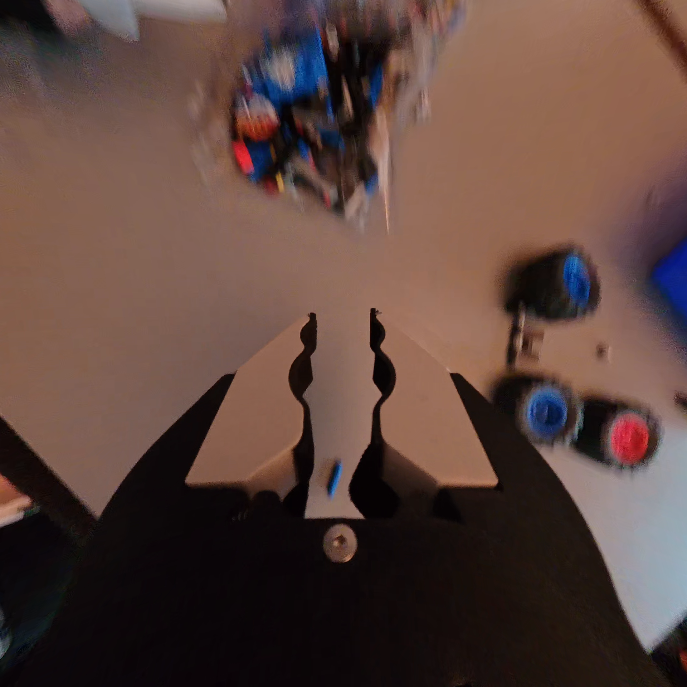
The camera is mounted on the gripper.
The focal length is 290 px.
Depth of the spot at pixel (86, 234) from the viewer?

196 millimeters

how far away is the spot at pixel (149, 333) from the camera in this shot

200 millimeters

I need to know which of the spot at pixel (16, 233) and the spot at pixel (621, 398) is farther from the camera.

The spot at pixel (621, 398)

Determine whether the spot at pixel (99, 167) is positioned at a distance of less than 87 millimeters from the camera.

No

